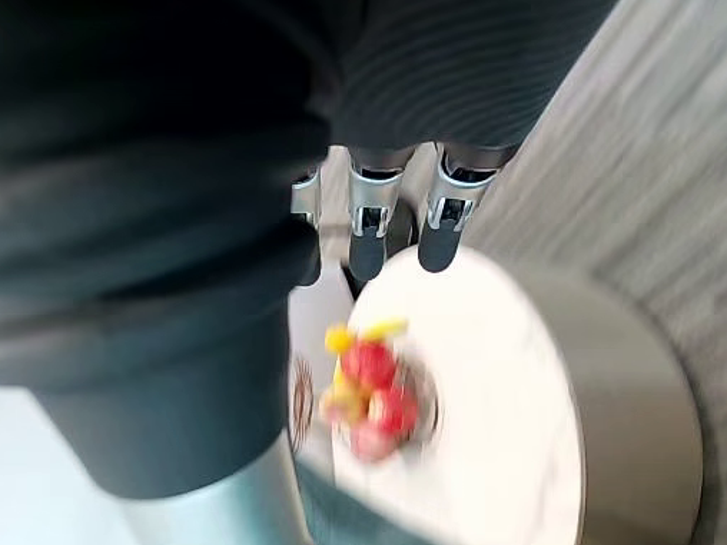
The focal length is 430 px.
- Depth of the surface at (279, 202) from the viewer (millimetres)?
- 64 mm.
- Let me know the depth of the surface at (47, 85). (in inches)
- 1.7 in.
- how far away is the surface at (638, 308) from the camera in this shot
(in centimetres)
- 64.2 cm.
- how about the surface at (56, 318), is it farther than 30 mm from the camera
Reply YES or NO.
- YES.
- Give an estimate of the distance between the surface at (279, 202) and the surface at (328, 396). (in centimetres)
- 63.0 cm.
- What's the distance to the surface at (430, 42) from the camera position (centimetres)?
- 7.7 cm.
